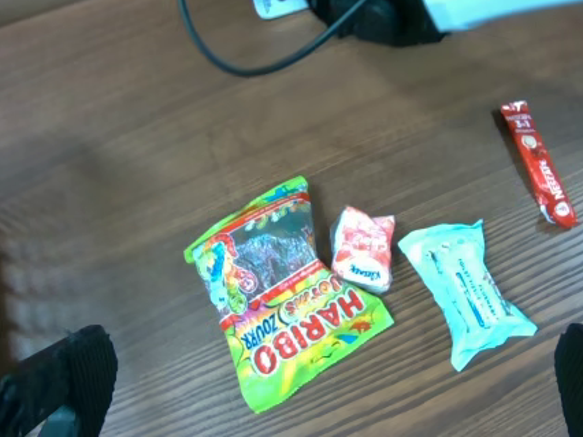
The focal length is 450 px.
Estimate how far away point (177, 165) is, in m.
0.487
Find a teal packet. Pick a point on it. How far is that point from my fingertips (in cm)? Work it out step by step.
Where the fingertips would meet: pixel (333, 348), depth ≈ 9.5 cm
Teal packet: pixel (444, 247), depth ≈ 40.3 cm
Forward = object depth − fingertip depth = 40.3 − 9.5 = 30.8 cm
Right of the fingertips ≈ 9.7 cm
Down from the fingertips ≈ 1.7 cm
Straight-line distance = √(forward² + right² + down²) = √(30.8² + 9.7² + 1.7²) = 32.3 cm
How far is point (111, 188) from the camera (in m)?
0.476
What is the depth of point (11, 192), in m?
0.478
